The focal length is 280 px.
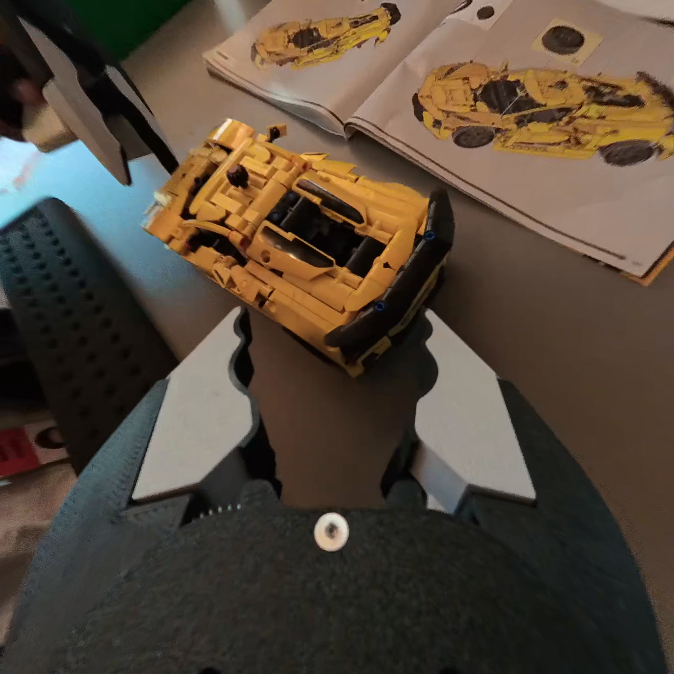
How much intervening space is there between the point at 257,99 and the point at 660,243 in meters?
0.398

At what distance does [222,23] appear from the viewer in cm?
40.3

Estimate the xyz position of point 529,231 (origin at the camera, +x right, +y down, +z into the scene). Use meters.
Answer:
(0.137, -0.075, 0.201)

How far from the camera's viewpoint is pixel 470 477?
62 millimetres

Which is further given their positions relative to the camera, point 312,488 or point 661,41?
point 661,41

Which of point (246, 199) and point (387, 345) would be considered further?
point (246, 199)

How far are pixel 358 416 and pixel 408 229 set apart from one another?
124 millimetres

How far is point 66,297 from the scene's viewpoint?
0.908 ft

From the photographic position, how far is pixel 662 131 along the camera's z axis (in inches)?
7.71

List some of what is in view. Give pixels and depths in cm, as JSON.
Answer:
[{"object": "open instruction booklet", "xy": [474, 109], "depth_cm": 23.4}, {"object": "grey tabletop", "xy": [547, 364], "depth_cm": 17.3}, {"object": "dark perforated chair", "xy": [62, 291], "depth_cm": 28.1}]

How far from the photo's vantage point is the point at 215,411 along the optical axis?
78 mm

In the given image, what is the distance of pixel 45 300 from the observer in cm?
28.1

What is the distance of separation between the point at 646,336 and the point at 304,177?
0.229 meters

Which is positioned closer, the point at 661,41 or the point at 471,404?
the point at 471,404

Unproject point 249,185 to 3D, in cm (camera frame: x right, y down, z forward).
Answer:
(-6.2, -10.7, 19.9)

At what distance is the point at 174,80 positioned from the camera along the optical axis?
39.1 cm

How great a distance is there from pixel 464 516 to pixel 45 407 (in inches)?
13.29

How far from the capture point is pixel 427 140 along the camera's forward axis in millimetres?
233
